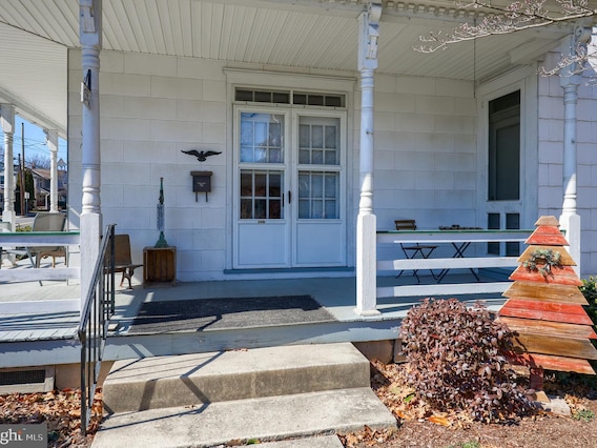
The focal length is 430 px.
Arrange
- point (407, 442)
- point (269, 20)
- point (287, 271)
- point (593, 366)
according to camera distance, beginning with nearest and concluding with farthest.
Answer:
point (407, 442) < point (593, 366) < point (269, 20) < point (287, 271)

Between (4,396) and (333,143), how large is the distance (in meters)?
4.28

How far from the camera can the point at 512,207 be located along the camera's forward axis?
528cm

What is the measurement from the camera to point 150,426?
8.68 feet

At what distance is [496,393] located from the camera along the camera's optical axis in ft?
9.20

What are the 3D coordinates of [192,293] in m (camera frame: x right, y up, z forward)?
(-1.10, -0.73, 4.54)

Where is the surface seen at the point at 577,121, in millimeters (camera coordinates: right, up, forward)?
(3382, 1242, 5112)

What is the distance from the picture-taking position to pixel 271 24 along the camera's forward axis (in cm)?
435

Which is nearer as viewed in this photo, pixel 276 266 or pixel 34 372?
pixel 34 372

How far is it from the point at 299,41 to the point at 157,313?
10.4 feet

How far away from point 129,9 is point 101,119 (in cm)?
138

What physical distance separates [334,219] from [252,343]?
2.57m

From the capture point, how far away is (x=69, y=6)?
4001mm

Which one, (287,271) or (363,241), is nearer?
(363,241)

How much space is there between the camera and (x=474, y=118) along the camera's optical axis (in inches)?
235

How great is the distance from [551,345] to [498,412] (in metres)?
0.68

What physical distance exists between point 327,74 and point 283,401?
13.4 feet

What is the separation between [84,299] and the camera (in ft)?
10.6

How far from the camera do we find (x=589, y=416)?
2897 mm

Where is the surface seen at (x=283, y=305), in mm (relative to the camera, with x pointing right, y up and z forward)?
(-140, -759, 4014)

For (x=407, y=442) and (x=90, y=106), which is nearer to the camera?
(x=407, y=442)

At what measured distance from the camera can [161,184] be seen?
511 centimetres

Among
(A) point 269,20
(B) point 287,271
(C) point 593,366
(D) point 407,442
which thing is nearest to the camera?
(D) point 407,442
